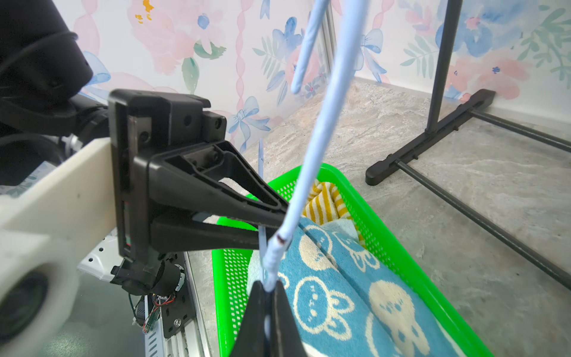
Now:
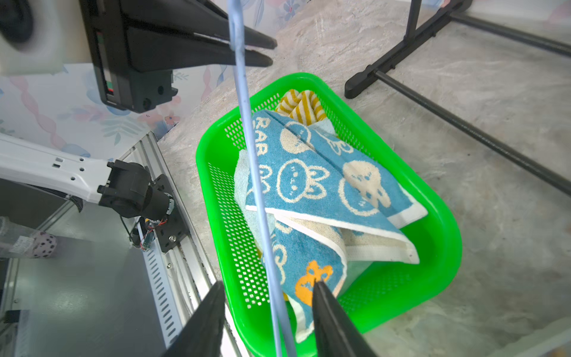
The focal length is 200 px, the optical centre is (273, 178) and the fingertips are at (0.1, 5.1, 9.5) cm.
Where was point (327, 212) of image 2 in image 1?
out of view
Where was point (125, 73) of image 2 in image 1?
[144, 248]
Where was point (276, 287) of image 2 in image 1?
out of view
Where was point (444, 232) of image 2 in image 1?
out of view
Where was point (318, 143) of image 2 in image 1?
[340, 257]
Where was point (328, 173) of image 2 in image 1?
[353, 305]
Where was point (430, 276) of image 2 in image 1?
out of view
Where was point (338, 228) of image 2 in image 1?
out of view
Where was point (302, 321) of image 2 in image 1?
out of view
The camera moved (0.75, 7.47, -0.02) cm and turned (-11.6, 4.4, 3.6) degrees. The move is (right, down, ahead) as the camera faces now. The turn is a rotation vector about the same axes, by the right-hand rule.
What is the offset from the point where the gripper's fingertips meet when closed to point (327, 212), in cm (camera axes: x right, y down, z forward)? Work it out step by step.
Same point in image 1: out of view, so can't triangulate
Estimated depth ≈ 20.7 cm
Right of the camera ≈ 5.6 cm
Down from the camera ≈ 3.2 cm
From the fingertips = (right, down, depth) - fingertips = (5.6, 3.2, 20.7) - (0.1, 5.1, 9.5) = (5.5, -1.9, 11.2) cm
Would the fingertips close on that exact spot? no
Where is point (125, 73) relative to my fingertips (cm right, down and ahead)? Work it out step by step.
Same point in image 1: (144, 248)
Lens distortion: small, but non-square pixels can throw off triangulation
Estimated depth ≈ 11.5 cm
Right of the camera ≈ -8.5 cm
Down from the camera ≈ -5.6 cm
From the fingertips = (right, down, depth) - fingertips = (-8.5, -5.6, 11.5) - (0.1, 5.1, 9.5) = (-8.6, -10.7, 2.0) cm
Would the fingertips close on that exact spot? no
